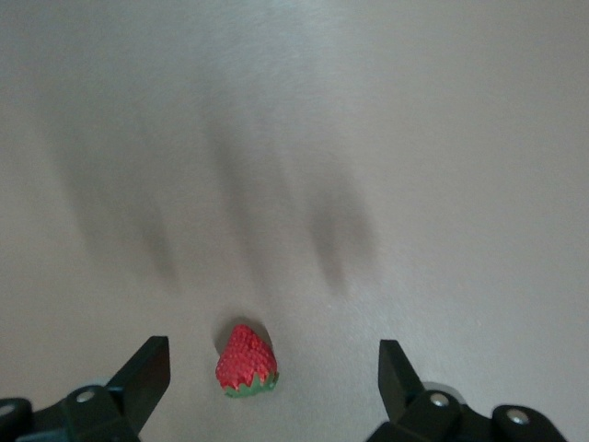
**What's the depth to the point at (214, 180)? Use centimetres. Digits only.**
19.4

**what is distance of the point at (243, 61) to the camera
Use centimetres. Digits only.**
18.8

**How far away does the point at (486, 284) sit from the point where this was shot? Use centimetres. Digits only.**
19.6

**How far away from the viewer does the point at (112, 145) sit? Use centimetres. Digits only.**
19.3

**Tell me the distance between the camera and the point at (244, 25). Use centimetres. Digits only.**
18.7

**What is the distance between the camera and the point at (429, 365)? Use centimetres. Digits only.**
20.0

**i need the depth for the point at (309, 74)
Use centimetres. Digits only.**
18.8

